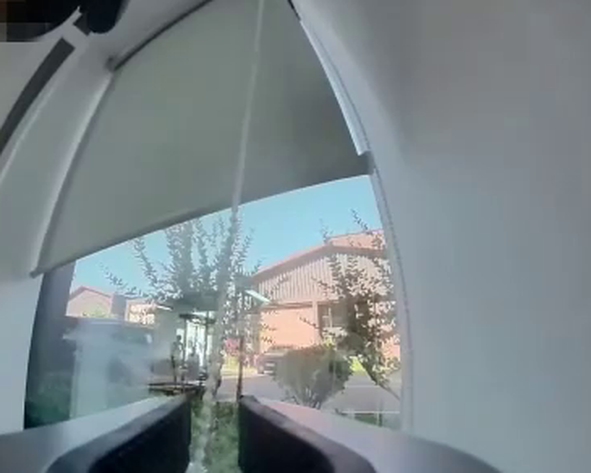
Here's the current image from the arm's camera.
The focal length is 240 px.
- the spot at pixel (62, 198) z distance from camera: 47.9 cm.
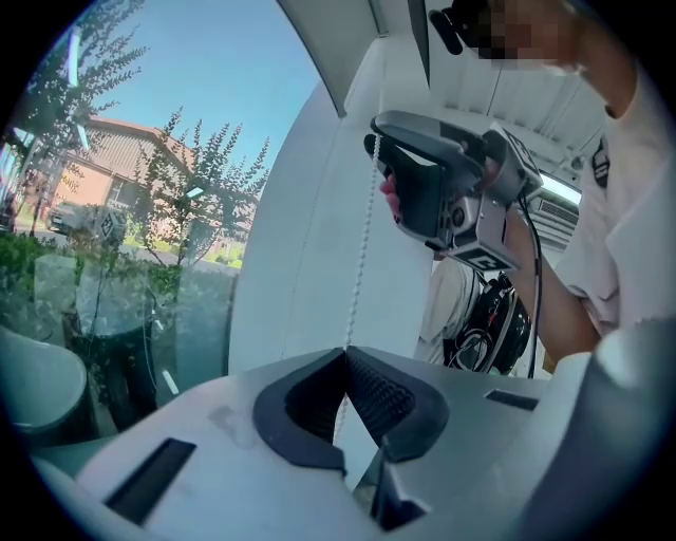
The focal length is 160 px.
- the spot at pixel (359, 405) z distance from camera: 8.1 cm.
